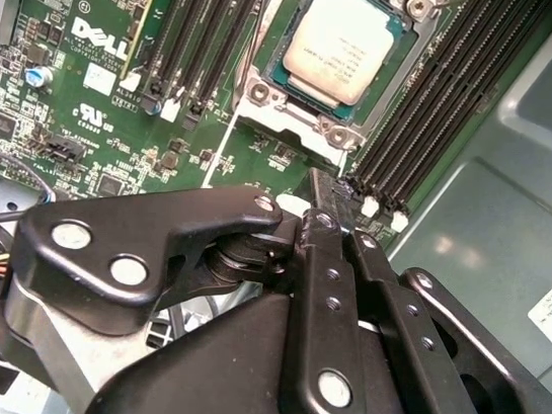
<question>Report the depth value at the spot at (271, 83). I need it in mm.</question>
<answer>around 200 millimetres</answer>
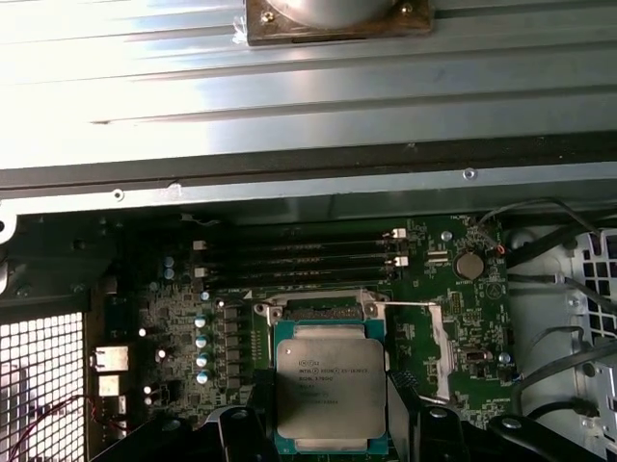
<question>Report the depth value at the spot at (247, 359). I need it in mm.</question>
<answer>around 288 millimetres</answer>
